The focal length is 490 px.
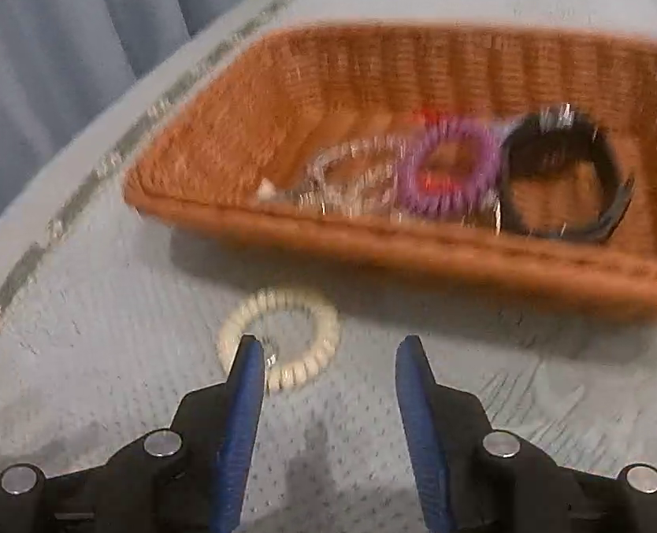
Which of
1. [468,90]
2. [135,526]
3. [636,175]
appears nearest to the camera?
[135,526]

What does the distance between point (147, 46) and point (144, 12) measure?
0.06m

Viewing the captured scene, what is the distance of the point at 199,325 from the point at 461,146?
0.15m

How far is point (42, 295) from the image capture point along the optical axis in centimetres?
28.2

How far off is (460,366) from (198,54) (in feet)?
1.62

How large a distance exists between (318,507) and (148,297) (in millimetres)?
151

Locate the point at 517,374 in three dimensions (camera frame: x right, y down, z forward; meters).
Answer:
(0.076, 0.045, 0.184)

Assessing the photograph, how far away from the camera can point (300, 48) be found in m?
0.32

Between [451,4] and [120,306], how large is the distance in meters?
0.48

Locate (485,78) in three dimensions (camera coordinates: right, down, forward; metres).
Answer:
(0.098, -0.116, 0.275)

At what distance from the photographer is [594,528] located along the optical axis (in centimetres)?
6.6

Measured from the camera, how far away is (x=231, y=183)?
0.910ft

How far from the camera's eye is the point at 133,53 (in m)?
0.66

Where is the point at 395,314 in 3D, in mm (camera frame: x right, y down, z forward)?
(30, 22, 217)

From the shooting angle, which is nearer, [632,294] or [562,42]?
[632,294]

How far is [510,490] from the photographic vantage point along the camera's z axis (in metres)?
0.07

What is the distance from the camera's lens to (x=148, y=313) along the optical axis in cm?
25.0

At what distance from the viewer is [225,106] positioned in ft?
0.92

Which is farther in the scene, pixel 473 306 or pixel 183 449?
pixel 473 306

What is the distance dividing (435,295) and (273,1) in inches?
23.72

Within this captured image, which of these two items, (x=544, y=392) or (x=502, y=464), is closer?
(x=502, y=464)

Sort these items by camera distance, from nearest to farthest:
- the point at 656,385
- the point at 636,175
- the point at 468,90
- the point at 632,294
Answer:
the point at 632,294, the point at 656,385, the point at 636,175, the point at 468,90

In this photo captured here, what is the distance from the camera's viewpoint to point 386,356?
20.4 cm
